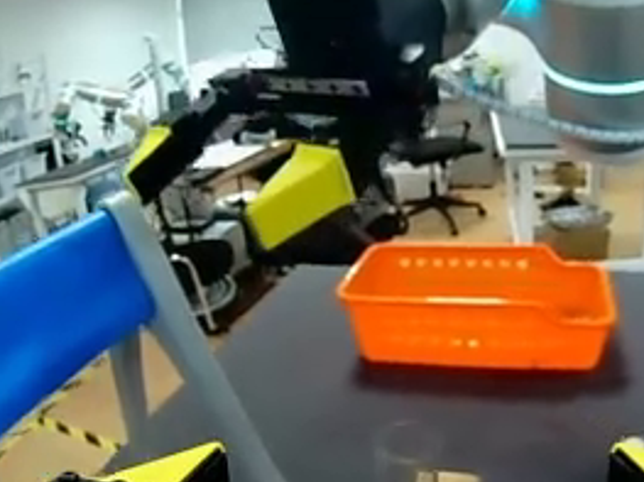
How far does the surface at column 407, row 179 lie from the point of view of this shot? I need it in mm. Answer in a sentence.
The surface at column 407, row 179 sits 3687 mm from the camera.
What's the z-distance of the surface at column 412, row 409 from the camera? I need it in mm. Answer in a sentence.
The distance between the lens and the surface at column 412, row 409 is 485 mm.
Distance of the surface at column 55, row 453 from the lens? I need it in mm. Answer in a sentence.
The surface at column 55, row 453 lies at roughly 1619 mm from the camera.
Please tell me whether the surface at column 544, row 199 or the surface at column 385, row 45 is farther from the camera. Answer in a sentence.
Of the surface at column 544, row 199 and the surface at column 385, row 45, the one with the larger depth is the surface at column 544, row 199.
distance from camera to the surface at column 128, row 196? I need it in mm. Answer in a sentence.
The surface at column 128, row 196 appears at a camera distance of 299 mm.
